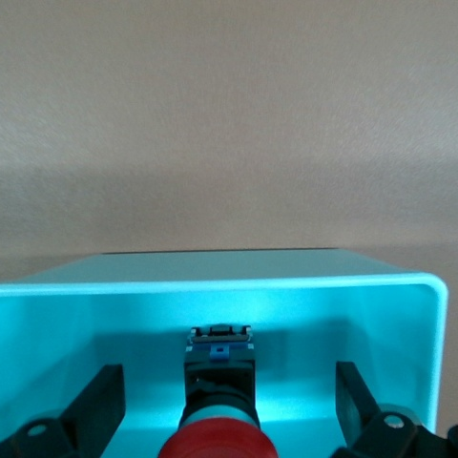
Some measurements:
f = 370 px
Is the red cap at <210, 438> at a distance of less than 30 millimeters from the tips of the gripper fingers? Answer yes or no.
No
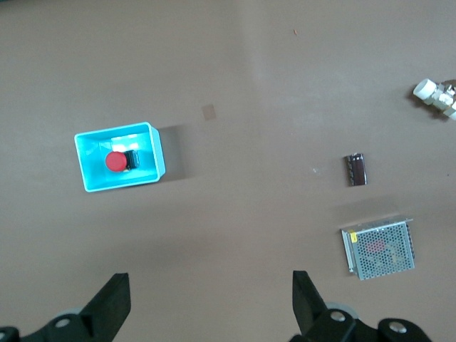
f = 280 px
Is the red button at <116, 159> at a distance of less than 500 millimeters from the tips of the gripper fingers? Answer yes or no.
Yes
